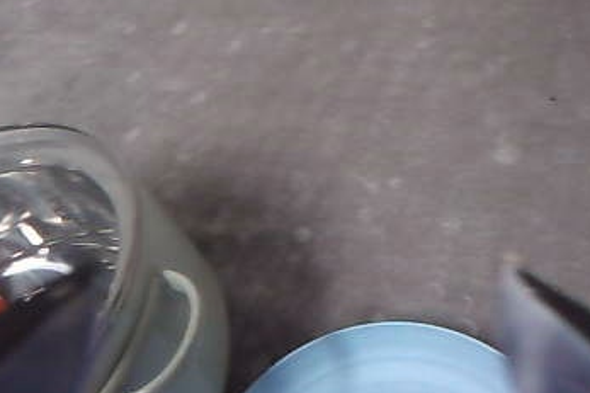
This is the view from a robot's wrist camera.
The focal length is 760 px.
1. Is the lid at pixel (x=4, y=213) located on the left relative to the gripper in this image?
Yes.
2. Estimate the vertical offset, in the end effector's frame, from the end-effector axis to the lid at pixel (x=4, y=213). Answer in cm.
15.2 cm down.
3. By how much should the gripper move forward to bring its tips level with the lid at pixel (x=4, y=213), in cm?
~32.3 cm.
